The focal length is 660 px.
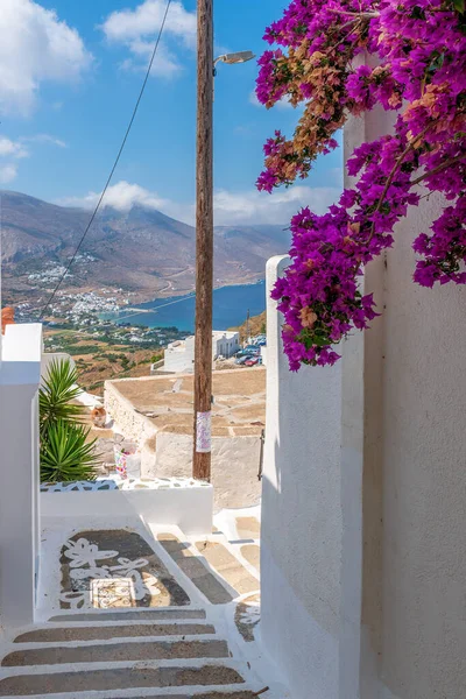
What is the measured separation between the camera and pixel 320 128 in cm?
254

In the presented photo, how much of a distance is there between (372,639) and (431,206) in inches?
64.5

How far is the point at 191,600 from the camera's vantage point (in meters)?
5.36

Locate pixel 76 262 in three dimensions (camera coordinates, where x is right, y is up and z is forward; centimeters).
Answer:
(-1120, 620, 4741)

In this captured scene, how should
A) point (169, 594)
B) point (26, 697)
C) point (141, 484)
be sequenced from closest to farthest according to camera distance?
point (26, 697)
point (169, 594)
point (141, 484)

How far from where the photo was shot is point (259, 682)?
3807 mm

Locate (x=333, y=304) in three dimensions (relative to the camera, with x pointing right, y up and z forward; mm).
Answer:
(259, 115, 1708)

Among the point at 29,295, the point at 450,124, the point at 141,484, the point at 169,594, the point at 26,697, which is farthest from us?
the point at 29,295

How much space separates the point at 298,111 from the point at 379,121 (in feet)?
1.43

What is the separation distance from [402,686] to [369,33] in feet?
7.36

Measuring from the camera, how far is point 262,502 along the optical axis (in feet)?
14.5

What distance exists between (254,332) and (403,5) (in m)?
37.3

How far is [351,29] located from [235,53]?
6.62 m

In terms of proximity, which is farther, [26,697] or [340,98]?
[26,697]

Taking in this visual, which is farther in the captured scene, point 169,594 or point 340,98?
point 169,594

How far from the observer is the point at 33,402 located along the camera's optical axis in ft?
15.4

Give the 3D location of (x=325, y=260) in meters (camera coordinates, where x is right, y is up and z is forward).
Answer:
(0.24, 0.23, 1.71)

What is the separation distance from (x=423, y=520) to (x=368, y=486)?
330mm

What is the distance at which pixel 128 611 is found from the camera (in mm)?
4930

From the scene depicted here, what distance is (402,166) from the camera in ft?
6.00

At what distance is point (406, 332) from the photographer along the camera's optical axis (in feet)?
7.69

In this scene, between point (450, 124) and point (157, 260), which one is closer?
point (450, 124)

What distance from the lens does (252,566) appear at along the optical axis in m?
6.70
